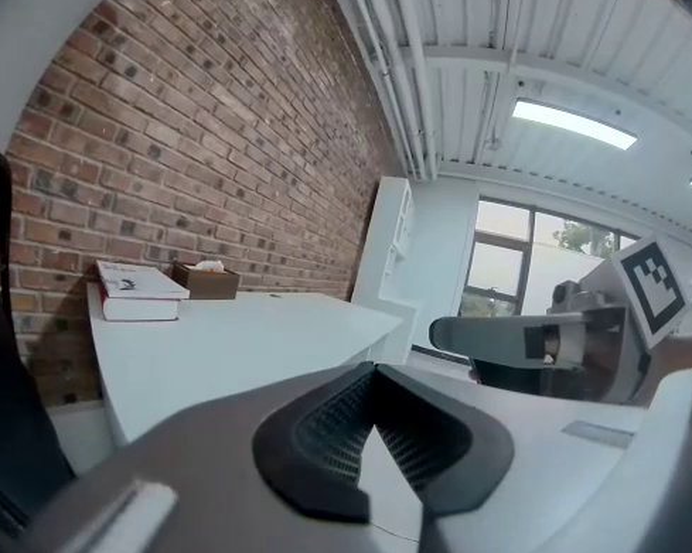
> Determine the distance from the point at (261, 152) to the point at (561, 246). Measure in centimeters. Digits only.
417.9
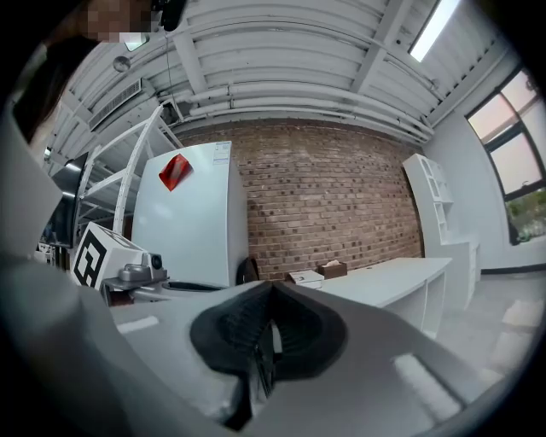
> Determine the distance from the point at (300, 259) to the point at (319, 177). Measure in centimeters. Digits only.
81.2
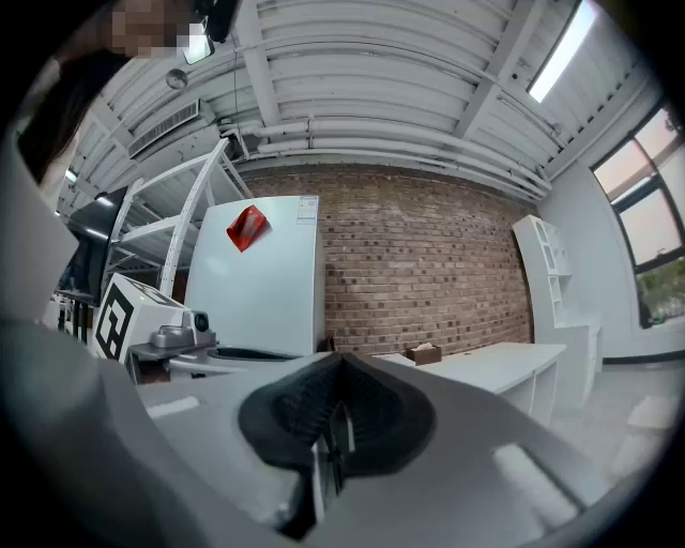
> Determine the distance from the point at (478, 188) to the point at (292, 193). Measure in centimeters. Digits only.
214.9
